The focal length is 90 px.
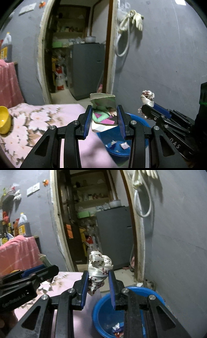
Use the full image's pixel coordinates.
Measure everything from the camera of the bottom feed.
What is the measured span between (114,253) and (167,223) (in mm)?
799

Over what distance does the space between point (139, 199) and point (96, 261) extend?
2.612 ft

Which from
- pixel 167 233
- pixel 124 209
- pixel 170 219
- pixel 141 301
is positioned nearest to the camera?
pixel 141 301

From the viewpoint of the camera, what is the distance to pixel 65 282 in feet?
1.089

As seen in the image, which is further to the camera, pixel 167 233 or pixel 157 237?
pixel 157 237

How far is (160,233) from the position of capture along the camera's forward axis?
0.632m

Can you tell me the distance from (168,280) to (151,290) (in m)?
0.426

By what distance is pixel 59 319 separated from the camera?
0.143 ft

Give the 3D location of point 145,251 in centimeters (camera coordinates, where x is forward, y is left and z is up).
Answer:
(81.6, -41.1, 2.6)

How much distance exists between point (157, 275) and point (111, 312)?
0.633 metres

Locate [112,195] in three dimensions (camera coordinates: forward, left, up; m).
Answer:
(1.647, -0.227, 1.276)

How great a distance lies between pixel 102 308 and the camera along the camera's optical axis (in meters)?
0.326

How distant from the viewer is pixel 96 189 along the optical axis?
165.4 centimetres

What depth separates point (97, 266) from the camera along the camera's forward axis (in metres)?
0.116

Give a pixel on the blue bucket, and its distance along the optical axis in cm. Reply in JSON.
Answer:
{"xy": [140, 290], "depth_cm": 36.3}

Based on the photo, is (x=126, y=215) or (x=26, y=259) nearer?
(x=26, y=259)

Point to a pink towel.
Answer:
(15, 251)

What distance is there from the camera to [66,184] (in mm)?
1183

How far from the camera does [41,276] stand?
10.0cm
